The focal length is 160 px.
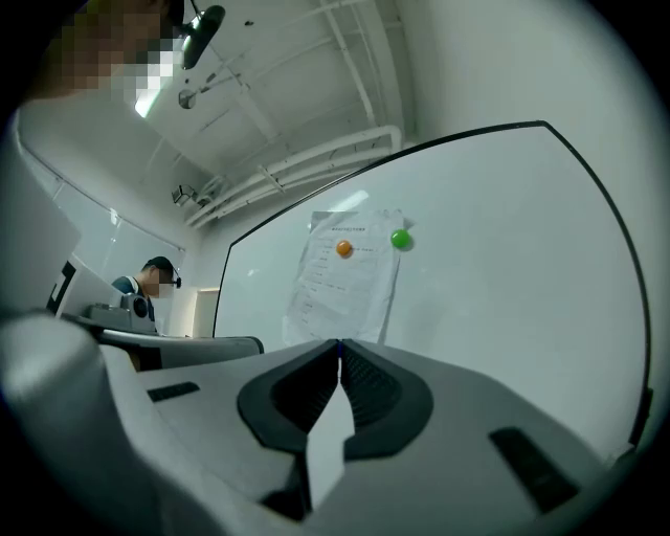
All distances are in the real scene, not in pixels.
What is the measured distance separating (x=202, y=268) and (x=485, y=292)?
3.289m

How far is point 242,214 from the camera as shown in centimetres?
217.4

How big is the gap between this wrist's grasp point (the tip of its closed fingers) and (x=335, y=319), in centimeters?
16.2

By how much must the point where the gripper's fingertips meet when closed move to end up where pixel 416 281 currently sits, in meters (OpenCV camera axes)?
(0.117, -0.031, 0.106)

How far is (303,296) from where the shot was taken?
12.52 inches

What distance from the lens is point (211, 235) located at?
246.6 centimetres

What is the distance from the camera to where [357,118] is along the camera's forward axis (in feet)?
4.906

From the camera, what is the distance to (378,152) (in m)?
1.276

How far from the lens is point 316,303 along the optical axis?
296 mm

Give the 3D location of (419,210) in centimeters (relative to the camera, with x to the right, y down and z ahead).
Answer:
(13.4, -9.1, 24.1)

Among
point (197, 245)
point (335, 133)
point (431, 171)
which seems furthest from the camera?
point (197, 245)

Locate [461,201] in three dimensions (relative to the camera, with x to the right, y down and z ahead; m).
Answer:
(0.193, -0.101, 0.204)

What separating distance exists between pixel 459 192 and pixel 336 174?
162.6cm

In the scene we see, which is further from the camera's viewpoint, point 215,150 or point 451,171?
point 215,150

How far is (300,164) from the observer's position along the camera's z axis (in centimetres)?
156.0

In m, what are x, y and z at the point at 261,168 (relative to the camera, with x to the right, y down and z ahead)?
(-0.814, -1.019, 1.404)

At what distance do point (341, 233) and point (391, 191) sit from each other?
0.130 meters

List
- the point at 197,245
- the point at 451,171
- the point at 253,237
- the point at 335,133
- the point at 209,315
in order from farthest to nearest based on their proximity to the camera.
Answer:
the point at 197,245
the point at 209,315
the point at 335,133
the point at 253,237
the point at 451,171

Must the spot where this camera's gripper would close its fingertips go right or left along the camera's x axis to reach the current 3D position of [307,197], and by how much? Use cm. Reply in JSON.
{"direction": "left", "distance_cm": 8.7}

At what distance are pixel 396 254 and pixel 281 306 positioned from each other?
0.901ft

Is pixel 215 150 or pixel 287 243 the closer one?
pixel 287 243

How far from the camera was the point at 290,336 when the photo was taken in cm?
29.3

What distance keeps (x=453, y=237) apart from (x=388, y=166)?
0.214 meters

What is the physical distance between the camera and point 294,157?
1.352 meters

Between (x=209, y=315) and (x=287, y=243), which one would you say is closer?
(x=287, y=243)

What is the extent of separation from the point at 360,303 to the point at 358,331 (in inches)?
1.76

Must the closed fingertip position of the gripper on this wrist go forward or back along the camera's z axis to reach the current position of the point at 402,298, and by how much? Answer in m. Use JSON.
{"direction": "forward", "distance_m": 0.109}
